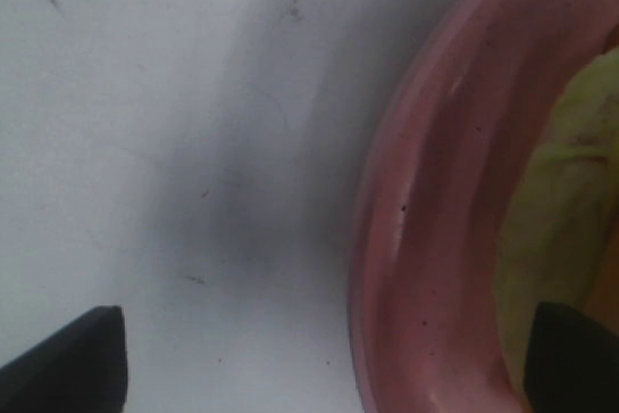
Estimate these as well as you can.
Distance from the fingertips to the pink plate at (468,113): 79 mm.
